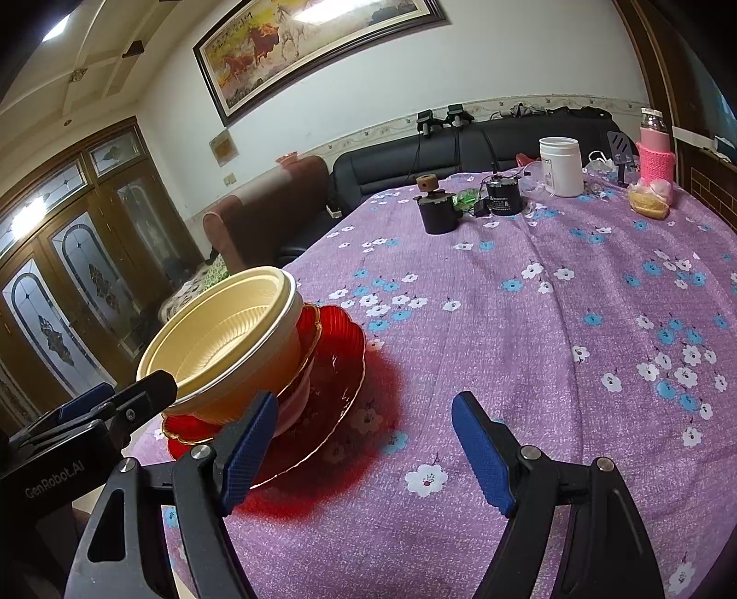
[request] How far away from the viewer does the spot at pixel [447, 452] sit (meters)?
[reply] Roughly 0.165m from the viewpoint.
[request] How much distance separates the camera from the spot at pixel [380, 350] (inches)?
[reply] That's 10.5in.
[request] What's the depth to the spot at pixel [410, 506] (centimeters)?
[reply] The spot at pixel [410, 506] sits about 14.4cm away.
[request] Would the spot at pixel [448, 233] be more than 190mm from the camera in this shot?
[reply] Yes
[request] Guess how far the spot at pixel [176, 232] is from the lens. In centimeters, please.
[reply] Estimated at 265.6cm.
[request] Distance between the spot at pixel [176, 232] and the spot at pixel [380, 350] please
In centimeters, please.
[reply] Around 340.4cm.
